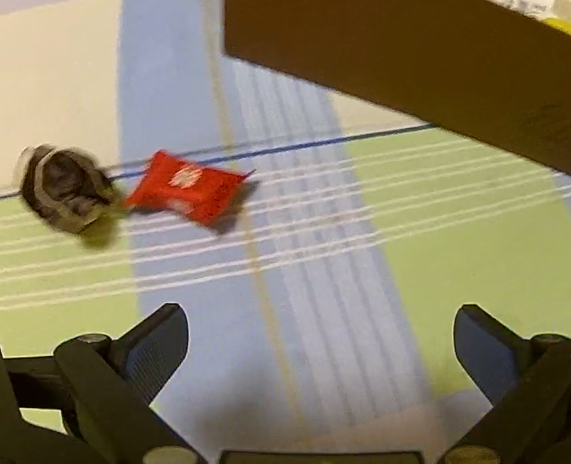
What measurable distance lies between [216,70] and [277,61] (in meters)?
0.044

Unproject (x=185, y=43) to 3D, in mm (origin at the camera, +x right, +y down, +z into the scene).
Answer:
(-75, -137, 358)

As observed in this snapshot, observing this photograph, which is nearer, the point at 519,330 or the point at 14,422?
the point at 14,422

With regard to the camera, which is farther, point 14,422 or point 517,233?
point 517,233

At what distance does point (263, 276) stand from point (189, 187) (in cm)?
6.6

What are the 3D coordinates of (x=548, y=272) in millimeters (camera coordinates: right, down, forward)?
(173, 29, 310)

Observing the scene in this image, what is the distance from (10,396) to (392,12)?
272 millimetres

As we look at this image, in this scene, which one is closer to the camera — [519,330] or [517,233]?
[519,330]

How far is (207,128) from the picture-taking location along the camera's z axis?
0.330m

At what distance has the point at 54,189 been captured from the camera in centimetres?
25.7

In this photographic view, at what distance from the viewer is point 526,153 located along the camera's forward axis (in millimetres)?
338

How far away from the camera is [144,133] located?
0.325 m

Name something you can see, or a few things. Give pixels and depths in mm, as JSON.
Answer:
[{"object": "brown cardboard box", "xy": [447, 75], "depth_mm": 301}, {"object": "red snack packet", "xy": [188, 189], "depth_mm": 285}, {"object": "dark crumpled wrapper", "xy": [65, 192], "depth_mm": 263}]

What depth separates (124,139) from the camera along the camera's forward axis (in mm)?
321

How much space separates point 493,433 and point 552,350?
3.5 centimetres

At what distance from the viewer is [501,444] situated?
0.211ft

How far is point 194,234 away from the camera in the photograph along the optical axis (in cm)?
30.1

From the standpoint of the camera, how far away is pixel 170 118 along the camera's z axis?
1.087 feet
